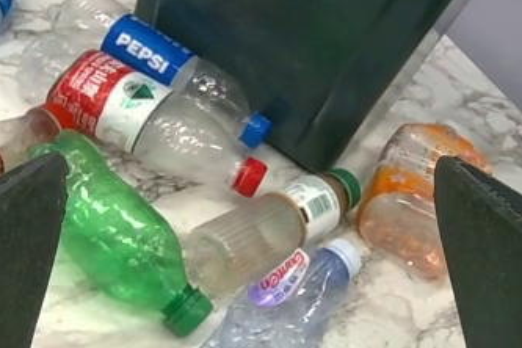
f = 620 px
Comparing the green bottle at 113,234 with the blue label at 145,49, which one lies closer to the fingertips of the gripper? the green bottle
In the camera image, which side of the gripper is the orange juice bottle at 395,218 on: left or right? right
From the orange juice bottle at 395,218, is the blue label at 145,49 down or up in the frame? up
With a forward move of 40 cm, do the fingertips end up beyond where they'd be level with the orange juice bottle at 395,218? yes
